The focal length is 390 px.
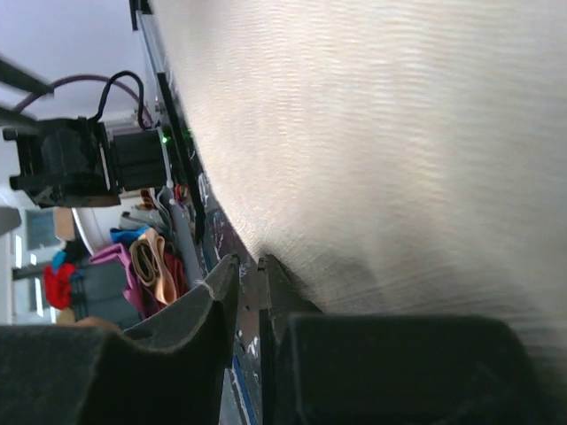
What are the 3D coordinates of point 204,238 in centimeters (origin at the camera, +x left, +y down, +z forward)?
(7.9, 2.6, 38.0)

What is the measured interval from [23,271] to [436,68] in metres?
2.752

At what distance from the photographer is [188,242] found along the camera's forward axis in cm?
50.4

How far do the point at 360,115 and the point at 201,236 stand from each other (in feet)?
1.066

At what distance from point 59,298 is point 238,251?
214.2cm

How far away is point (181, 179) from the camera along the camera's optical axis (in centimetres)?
40.1

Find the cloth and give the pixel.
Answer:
[422, 133]

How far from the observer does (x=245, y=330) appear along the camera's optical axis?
0.859 feet

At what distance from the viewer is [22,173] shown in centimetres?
32.5

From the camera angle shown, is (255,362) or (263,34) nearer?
(263,34)

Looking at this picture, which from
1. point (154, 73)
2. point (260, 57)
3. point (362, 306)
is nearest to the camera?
point (362, 306)

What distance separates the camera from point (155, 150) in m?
0.386

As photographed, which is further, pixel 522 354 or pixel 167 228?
pixel 167 228

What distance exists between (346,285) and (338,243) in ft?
0.039

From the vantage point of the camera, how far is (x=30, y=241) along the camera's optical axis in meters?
2.304

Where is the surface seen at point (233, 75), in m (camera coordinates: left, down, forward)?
(0.019, -0.051, 0.143)

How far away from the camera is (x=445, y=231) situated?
6.7cm

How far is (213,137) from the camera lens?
0.174 meters
